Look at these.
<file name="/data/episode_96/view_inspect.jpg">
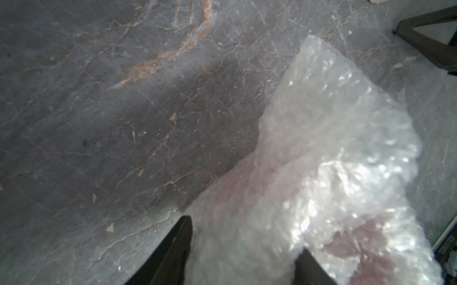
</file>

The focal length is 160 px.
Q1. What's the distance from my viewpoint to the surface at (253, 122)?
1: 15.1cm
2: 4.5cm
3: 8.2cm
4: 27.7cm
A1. 1

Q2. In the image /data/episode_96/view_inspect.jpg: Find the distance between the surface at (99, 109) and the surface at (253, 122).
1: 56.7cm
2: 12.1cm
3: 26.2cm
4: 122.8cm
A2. 2

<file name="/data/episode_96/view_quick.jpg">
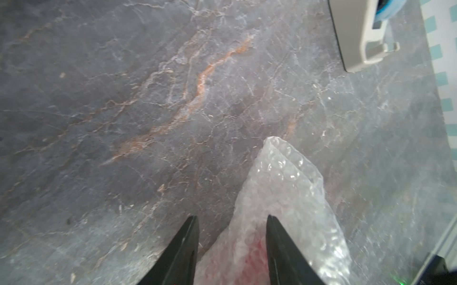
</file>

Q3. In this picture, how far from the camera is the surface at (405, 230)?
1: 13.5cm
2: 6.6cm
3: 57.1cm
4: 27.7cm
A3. 4

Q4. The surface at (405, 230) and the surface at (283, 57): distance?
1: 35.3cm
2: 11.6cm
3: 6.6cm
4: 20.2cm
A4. 1

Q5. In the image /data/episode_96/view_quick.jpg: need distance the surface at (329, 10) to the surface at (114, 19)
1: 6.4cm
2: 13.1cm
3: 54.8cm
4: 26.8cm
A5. 4

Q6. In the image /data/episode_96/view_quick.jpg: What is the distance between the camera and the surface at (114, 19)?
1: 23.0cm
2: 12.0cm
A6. 2

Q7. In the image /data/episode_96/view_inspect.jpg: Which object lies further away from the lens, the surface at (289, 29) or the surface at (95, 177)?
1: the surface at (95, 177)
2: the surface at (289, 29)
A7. 2

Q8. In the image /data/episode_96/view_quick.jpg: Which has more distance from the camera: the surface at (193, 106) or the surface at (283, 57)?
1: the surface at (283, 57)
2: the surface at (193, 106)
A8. 1

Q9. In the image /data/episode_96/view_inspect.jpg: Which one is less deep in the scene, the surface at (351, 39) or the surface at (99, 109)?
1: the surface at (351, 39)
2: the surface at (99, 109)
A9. 2

